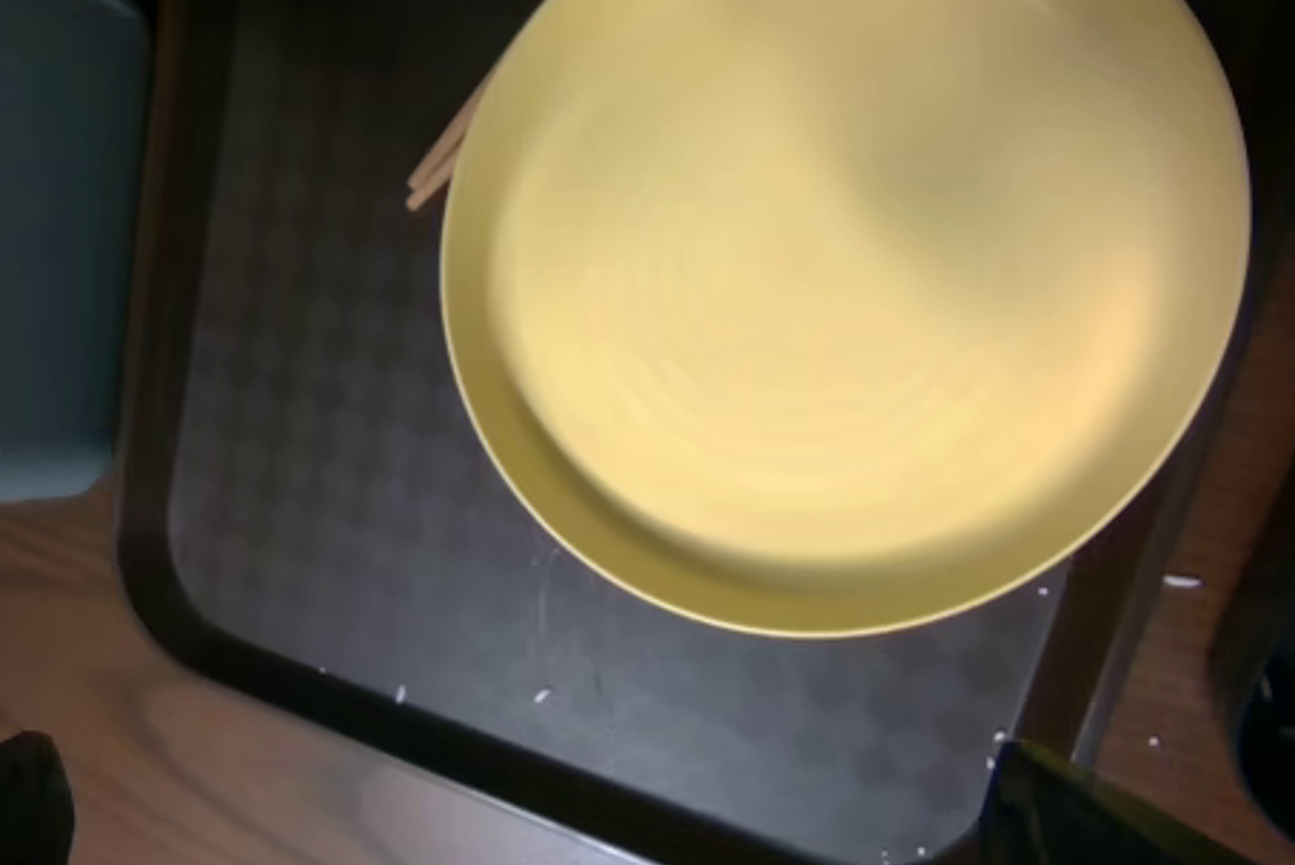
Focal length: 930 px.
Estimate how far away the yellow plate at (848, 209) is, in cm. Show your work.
Actual span ≈ 18.4 cm
Opposite edges: (446, 304), (1236, 304)
Apparent span = 1236 - 446 = 790 px
Depth = focal length × actual span / apparent span = 930 × 18.4 / 790 = 21.7 cm
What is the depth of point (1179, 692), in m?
0.226
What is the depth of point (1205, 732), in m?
0.225
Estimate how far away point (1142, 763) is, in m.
0.230
